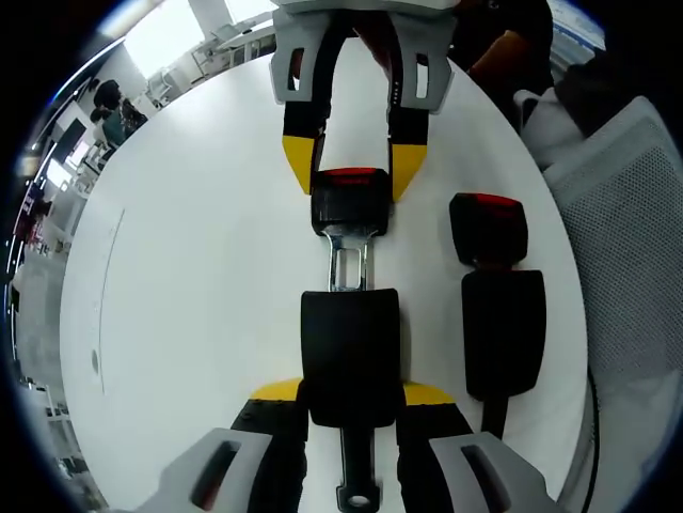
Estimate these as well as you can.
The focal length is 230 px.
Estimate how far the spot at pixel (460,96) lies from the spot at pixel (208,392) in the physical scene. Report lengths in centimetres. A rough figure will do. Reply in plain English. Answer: 40 cm
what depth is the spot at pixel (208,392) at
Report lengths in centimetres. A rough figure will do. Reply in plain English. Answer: That's 13 cm.
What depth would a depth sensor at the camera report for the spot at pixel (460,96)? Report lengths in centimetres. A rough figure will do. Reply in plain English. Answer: Roughly 20 cm from the viewpoint.
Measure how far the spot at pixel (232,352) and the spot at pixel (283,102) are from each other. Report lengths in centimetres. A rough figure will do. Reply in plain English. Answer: About 17 cm.
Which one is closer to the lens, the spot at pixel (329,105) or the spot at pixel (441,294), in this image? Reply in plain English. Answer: The spot at pixel (329,105) sits closer.
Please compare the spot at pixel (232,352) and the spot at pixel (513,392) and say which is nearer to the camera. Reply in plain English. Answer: It's the spot at pixel (513,392).
